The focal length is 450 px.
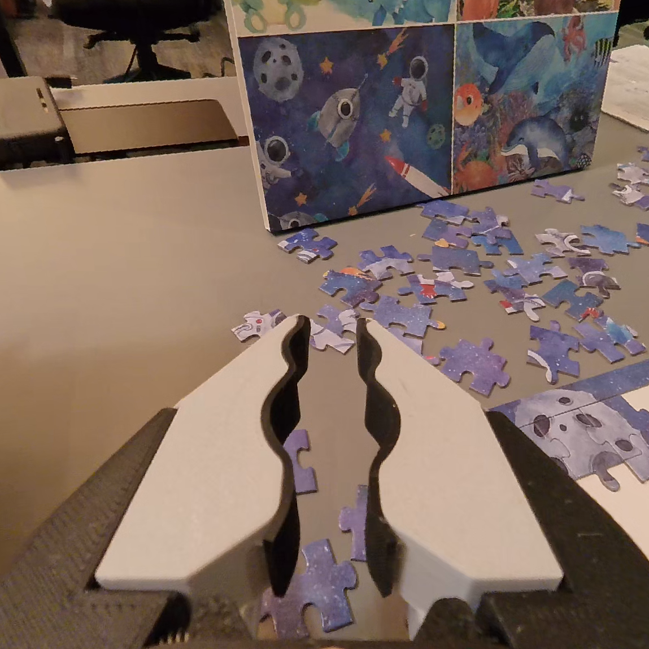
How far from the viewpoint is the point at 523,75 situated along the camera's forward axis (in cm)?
35.5

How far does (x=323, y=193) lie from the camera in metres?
0.32

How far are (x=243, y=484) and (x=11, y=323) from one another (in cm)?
23.7

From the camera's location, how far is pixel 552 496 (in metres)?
0.07

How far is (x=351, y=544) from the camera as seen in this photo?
0.558 feet

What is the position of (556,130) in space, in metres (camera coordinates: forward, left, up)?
(0.384, -0.191, 0.155)

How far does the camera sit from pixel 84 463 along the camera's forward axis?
19.4 centimetres

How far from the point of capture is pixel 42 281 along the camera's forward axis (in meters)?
0.28

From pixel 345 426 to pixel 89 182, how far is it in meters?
0.29

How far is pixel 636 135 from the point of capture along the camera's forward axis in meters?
0.47

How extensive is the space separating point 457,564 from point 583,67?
43.0 centimetres

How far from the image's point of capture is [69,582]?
0.06m

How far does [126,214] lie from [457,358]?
25.0 centimetres

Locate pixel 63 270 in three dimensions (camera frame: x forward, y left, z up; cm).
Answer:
(28.9, 15.8, 3.0)

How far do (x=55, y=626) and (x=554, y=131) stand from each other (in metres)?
0.44

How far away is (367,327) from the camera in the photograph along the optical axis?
0.12 m

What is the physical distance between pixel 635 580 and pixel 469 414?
3.9 centimetres

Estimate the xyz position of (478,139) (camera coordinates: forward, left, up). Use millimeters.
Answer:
(359, -119, 138)
